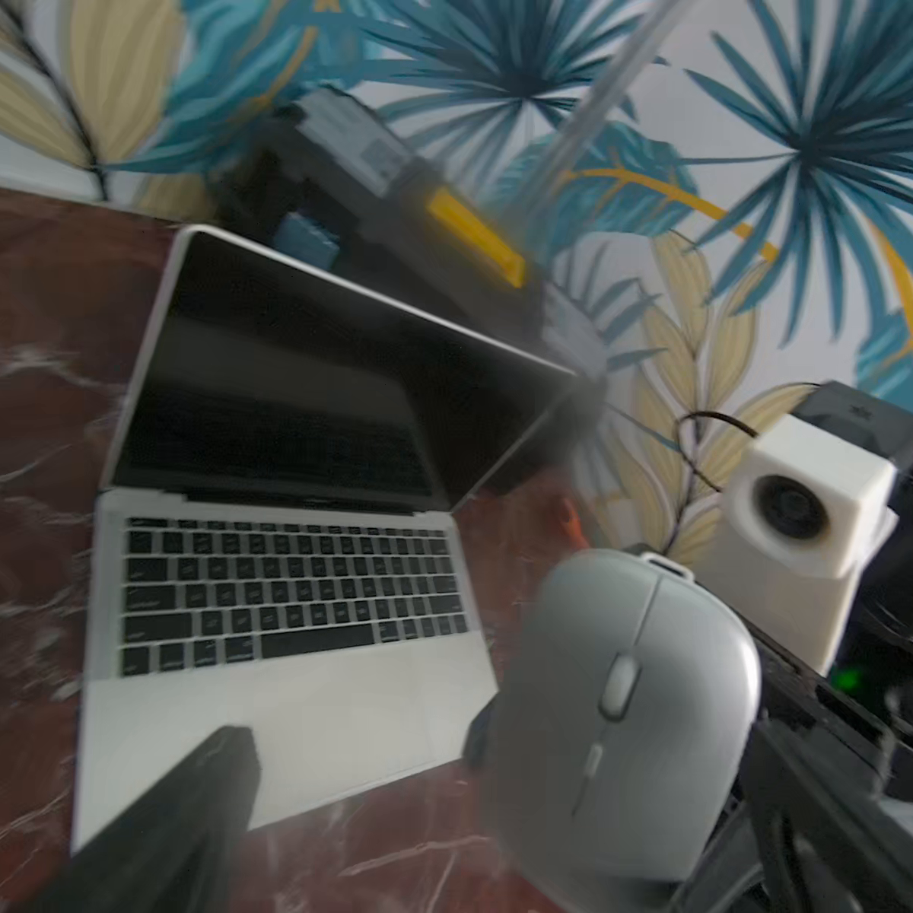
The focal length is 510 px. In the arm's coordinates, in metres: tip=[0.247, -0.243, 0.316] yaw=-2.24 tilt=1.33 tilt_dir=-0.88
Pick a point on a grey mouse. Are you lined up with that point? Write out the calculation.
Grey mouse: pixel (631, 679)
Spot straight below the gripper: (115, 903)
Offset right in the picture ≈ 0.033 m
Offset up in the picture ≈ 0.017 m
Picture right, in the arm's axes = (cos(yaw), sin(yaw)) = (cos(-2.24), sin(-2.24)) = (-0.620, -0.784)
Picture up, in the arm's axes = (-sin(yaw), cos(yaw)) = (0.784, -0.620)
Move = offset right × picture right + offset up × picture up = 0.033 × (-0.620, -0.784) + 0.017 × (0.784, -0.620) = (-0.007, -0.036) m
New position = tip + move = (0.247, -0.243) + (-0.007, -0.036) = (0.240, -0.279) m
Distance to move = √((-0.007)² + (-0.036)²) = 0.037 m
Lined up (within 0.02 m)? 0.037 ≥ 0.02, so no
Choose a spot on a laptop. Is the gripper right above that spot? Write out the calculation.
Laptop: pixel (322, 413)
Spot straight below the gripper: (115, 903)
Offset right in the picture ≈ -0.007 m, after correcting for the viewing angle (in raw pixels, the point is right of the landing spot)
Offset up in the picture ≈ 0.249 m
Picture right, in the arm's axes = (cos(yaw), sin(yaw)) = (cos(-2.24), sin(-2.24)) = (-0.620, -0.784)
Picture up, in the arm's axes = (-sin(yaw), cos(yaw)) = (0.784, -0.620)
Move = offset right × picture right + offset up × picture up = -0.007 × (-0.620, -0.784) + 0.249 × (0.784, -0.620) = (0.200, -0.149) m
New position = tip + move = (0.247, -0.243) + (0.200, -0.149) = (0.447, -0.392) m
Distance to move = √(0.200² + (-0.149)²) = 0.249 m
Lined up (within 0.02 m)? 0.249 ≥ 0.02, so no
